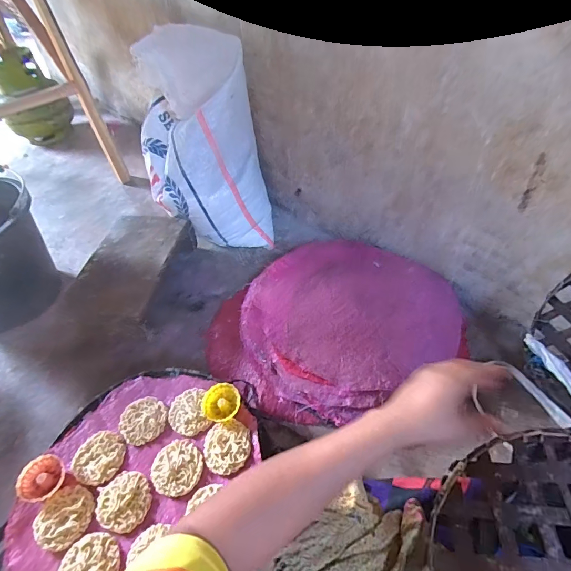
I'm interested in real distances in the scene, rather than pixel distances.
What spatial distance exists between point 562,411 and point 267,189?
2.695 feet

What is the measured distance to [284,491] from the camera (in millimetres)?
339

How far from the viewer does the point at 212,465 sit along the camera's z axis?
0.558 metres

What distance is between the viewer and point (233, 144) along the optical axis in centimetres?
85.1

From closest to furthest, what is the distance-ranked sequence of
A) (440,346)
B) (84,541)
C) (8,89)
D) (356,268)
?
1. (84,541)
2. (440,346)
3. (356,268)
4. (8,89)

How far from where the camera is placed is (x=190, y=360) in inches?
30.13

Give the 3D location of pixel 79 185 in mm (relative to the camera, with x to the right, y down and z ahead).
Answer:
(-723, -351, 1281)

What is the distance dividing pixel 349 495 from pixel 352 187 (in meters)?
0.632

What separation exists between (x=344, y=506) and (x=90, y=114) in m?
1.165

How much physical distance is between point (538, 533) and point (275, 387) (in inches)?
16.57

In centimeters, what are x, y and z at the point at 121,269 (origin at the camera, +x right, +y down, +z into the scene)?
(-36.8, -3.6, 82.2)

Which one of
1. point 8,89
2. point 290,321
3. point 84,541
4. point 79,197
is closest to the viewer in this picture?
point 84,541

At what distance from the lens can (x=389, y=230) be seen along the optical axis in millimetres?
828

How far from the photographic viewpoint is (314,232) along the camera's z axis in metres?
1.011

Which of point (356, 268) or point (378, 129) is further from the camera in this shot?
point (356, 268)

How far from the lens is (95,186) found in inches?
48.48

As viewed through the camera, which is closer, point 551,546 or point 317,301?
point 551,546

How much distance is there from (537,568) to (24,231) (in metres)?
0.995

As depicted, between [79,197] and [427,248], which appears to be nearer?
[427,248]

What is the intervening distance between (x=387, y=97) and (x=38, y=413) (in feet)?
2.901

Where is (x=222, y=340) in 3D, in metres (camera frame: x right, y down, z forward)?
(-0.136, 0.118, 0.786)

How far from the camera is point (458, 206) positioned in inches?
26.60

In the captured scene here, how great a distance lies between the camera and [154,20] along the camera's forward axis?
39.67 inches
